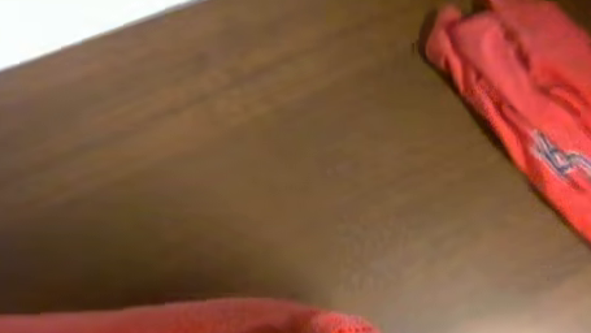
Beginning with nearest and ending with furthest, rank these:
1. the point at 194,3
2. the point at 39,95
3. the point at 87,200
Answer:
the point at 87,200
the point at 39,95
the point at 194,3

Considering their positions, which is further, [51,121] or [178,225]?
[51,121]

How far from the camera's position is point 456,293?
0.361 m

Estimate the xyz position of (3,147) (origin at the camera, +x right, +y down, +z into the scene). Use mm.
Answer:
(-260, -16, 395)

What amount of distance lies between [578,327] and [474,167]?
0.565ft

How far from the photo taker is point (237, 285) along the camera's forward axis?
36.0 centimetres

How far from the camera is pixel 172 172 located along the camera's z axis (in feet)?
1.287

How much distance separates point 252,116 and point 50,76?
0.195 metres

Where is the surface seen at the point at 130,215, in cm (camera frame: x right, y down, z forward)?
(-14.3, 4.3, 37.8)

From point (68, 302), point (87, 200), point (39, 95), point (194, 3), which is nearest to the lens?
point (68, 302)

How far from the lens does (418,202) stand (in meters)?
0.389

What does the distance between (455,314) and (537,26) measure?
295mm

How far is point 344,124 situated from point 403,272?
151 mm

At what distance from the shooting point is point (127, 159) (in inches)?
15.55

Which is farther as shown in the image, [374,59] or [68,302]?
[374,59]

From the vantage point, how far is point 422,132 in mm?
413

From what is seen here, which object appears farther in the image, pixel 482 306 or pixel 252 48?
pixel 252 48

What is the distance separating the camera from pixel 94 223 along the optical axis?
375 millimetres

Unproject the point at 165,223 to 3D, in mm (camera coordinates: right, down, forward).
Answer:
(-113, 50, 376)

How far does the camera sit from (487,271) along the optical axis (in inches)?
14.48

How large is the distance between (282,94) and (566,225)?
0.305m

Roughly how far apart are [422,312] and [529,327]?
98 mm

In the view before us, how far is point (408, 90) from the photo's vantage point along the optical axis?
429mm
